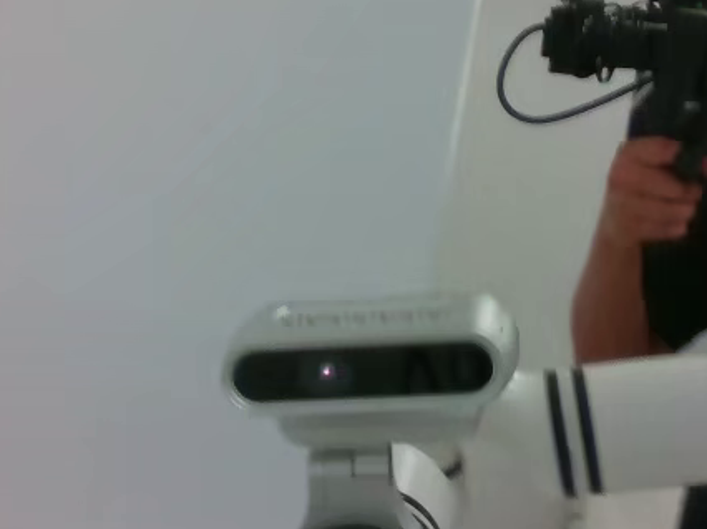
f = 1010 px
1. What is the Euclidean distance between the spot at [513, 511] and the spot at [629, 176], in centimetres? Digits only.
89.9
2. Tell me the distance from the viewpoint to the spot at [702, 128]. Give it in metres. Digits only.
0.661
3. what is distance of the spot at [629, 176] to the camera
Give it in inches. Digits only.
27.4
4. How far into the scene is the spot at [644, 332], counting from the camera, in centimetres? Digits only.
79.5
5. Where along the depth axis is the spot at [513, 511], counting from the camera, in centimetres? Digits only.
148.5
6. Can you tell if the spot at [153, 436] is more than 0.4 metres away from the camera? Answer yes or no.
yes
